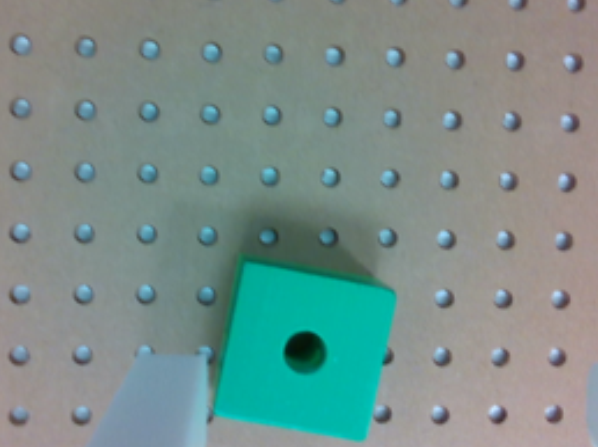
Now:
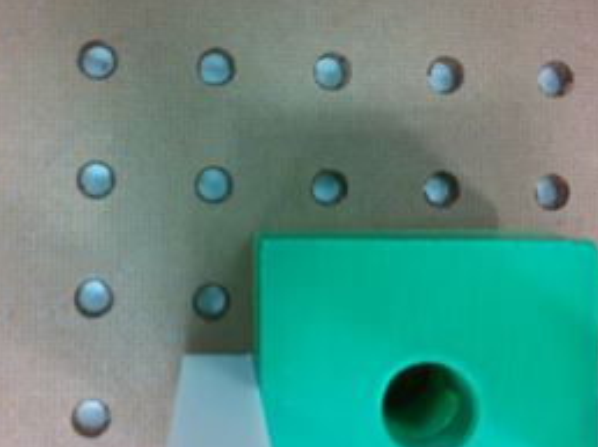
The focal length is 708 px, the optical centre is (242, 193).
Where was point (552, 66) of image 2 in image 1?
[389, 171]
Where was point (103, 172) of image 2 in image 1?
[149, 230]
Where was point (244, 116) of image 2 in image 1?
[223, 201]
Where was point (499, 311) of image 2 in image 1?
[337, 305]
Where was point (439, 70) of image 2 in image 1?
[328, 174]
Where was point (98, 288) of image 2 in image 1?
[147, 289]
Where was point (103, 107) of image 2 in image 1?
[150, 197]
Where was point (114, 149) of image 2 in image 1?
[156, 218]
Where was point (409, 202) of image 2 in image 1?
[311, 245]
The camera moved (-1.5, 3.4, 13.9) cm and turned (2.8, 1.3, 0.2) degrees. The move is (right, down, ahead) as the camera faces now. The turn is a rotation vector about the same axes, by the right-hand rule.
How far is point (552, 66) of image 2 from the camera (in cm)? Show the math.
Match in image 1: (389, 171)
Lens distortion: small
Corrected for the turn = (389, 171) rotated by (-2.8, -1.3, -0.2) degrees = (372, 205)
Parallax in x = 372 - 552 = -180 px
Pixels from centre = 372 - 242 = 130 px
Depth = (focal length × move right - pixels from centre × move ahead) / parallax = (708 × (-1.5) - 130 × 13.9) / (-180) = (-1062 - 1807) / (-180) = -2869 / (-180) = 15.9 cm
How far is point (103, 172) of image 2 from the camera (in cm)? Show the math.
Match in image 1: (149, 230)
Lens distortion: small
Corrected for the turn = (149, 230) rotated by (-2.8, -1.3, -0.2) degrees = (132, 265)
Parallax in y = 265 - 172 = 93 px
Pixels from centre = 265 - 193 = 72 px
Depth = (focal length × move down - pixels from centre × move ahead) / parallax = (708 × 3.4 - 72 × 13.9) / 93 = (2407.2 - 1000.8) / 93 = 1406.4 / 93 = 15.1 cm
